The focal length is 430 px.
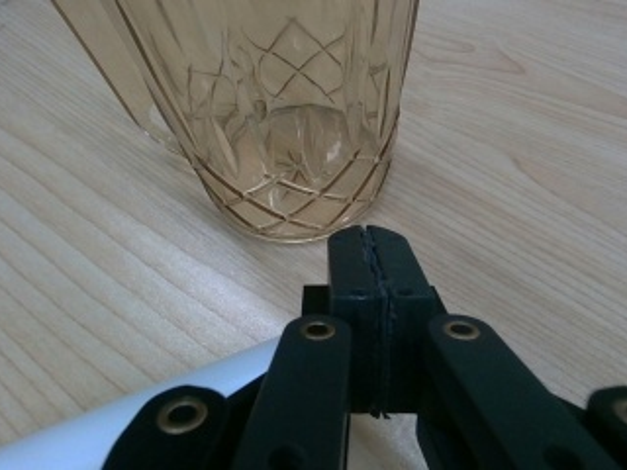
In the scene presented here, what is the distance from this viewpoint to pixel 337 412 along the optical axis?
5.4cm

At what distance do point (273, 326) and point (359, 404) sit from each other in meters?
0.062

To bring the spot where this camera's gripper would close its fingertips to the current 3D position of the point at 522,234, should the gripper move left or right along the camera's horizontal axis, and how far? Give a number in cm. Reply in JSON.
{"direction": "right", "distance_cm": 6.0}

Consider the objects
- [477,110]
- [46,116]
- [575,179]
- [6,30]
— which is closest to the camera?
[575,179]

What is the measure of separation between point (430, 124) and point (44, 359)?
16.3 centimetres

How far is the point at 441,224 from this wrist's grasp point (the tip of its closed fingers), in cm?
5.1

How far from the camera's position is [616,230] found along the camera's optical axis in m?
0.142

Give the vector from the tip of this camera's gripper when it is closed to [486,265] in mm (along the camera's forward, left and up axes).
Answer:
(28, -45, -4)

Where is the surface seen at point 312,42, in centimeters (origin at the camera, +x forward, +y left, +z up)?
(9.0, 0.0, 4.1)

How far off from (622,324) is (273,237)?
4.49 inches

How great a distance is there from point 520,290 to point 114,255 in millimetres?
140

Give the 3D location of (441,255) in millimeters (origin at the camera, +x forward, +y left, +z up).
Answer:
(144, -44, -7)

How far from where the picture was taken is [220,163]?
0.398 ft

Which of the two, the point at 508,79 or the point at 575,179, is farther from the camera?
the point at 508,79

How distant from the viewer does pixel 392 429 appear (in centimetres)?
11.6

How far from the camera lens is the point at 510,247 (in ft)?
0.468

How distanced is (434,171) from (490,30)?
92 millimetres

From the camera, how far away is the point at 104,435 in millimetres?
97

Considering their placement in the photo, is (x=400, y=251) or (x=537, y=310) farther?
(x=537, y=310)

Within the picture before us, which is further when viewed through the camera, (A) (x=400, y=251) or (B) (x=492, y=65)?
(B) (x=492, y=65)

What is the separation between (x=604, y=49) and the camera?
188 mm

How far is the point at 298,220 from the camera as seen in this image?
0.140 metres

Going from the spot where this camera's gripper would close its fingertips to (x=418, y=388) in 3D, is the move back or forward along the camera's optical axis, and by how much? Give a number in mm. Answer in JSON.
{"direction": "back", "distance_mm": 34}

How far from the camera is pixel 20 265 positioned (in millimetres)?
157

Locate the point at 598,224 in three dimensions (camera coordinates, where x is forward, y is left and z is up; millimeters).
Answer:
(144, -99, 4)

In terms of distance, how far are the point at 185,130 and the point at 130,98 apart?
0.176ft

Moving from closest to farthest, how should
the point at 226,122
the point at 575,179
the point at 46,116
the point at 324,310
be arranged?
the point at 324,310 → the point at 226,122 → the point at 575,179 → the point at 46,116
